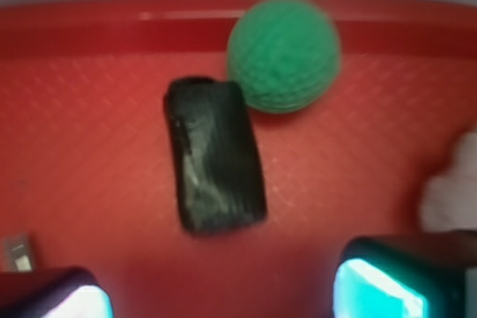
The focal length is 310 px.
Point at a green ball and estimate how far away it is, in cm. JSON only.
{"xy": [285, 54], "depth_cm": 9.4}
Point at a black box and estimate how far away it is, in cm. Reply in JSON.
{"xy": [214, 157], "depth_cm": 8.0}
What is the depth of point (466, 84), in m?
0.124
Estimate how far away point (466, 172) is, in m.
0.095
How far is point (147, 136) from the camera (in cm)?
12.6
